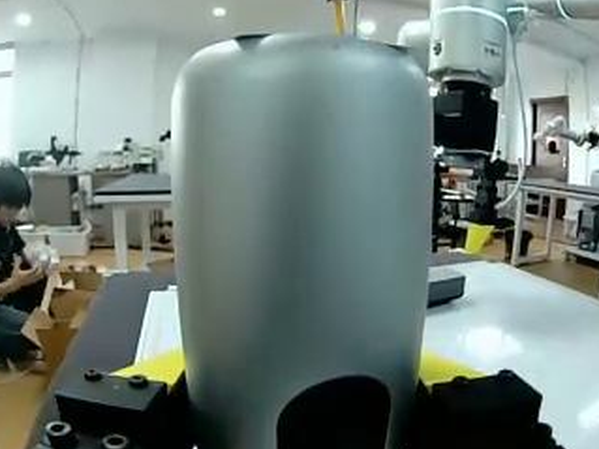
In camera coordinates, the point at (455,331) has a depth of 39 cm.
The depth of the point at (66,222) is 343 cm.
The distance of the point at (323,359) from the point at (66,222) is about 407 cm.
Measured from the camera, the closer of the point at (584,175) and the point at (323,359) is the point at (323,359).
